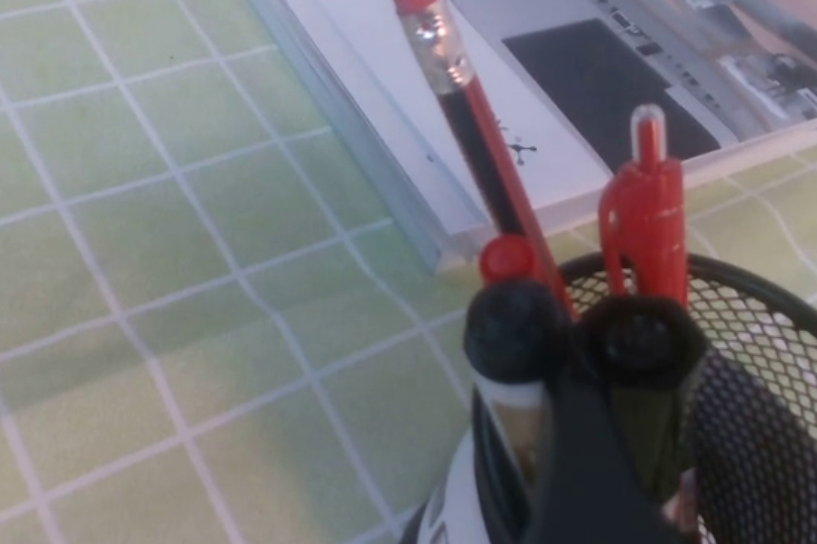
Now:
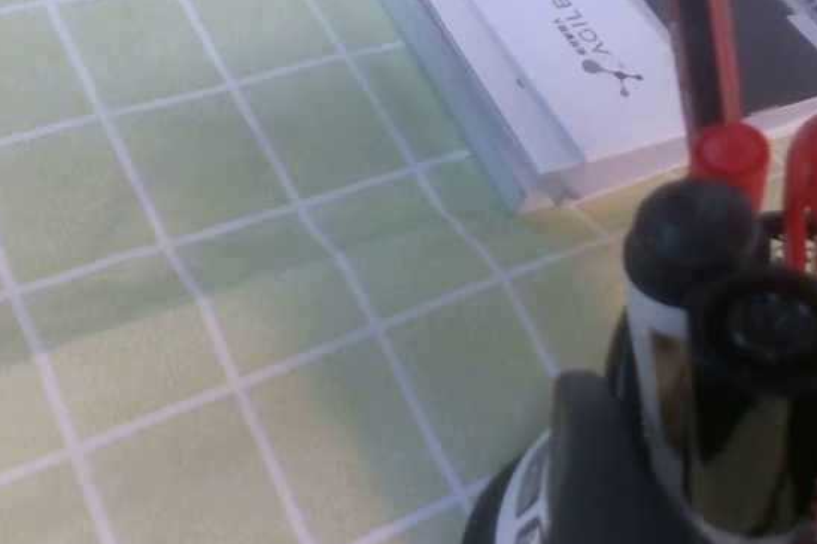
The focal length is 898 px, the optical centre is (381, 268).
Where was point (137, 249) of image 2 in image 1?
[93, 320]
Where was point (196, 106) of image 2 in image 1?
[144, 192]
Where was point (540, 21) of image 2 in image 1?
hidden
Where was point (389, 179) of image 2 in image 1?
[320, 247]
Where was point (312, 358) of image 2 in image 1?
[253, 408]
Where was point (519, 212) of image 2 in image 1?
[437, 270]
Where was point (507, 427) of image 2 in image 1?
[432, 460]
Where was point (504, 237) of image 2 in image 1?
[425, 293]
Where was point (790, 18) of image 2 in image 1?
[668, 91]
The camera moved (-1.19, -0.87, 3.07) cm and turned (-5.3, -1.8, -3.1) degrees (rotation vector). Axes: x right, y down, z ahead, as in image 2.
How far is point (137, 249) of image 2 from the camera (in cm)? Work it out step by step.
In image 1: (93, 320)
Lens distortion: small
Corrected for the turn = (93, 320) rotated by (5.3, 1.8, 3.1) degrees = (124, 222)
Shift in y = 222 - 249 = -27 px
Pixels from centre = 222 - 268 = -46 px
Depth = (focal length * move down - pixels from centre * move ahead) / shift = (898 * (-0.87) - (-46) * 3.07) / (-27) = (-781.26 - (-141.22)) / (-27) = -640.04 / (-27) = 23.7 cm
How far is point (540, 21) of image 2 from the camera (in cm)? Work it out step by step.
In image 1: hidden, so can't triangulate
Depth by eye ≈ 27.7 cm
